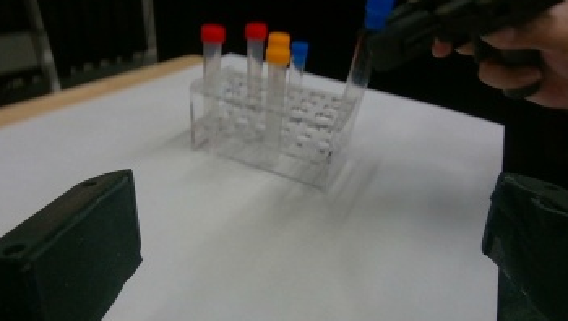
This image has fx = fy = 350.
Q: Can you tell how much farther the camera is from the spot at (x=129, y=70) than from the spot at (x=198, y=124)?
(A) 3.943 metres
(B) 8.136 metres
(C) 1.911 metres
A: (C)
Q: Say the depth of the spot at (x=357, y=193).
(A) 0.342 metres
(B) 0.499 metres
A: (A)
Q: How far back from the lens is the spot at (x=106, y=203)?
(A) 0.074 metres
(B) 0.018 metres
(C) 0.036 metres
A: (A)
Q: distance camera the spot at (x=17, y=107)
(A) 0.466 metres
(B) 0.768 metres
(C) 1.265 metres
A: (A)
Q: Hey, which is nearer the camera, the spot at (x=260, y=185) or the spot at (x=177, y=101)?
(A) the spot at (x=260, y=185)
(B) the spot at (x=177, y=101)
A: (A)
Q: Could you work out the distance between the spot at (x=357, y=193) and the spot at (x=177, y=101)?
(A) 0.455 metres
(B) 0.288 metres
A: (B)
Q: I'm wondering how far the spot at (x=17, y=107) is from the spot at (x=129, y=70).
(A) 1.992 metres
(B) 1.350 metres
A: (A)
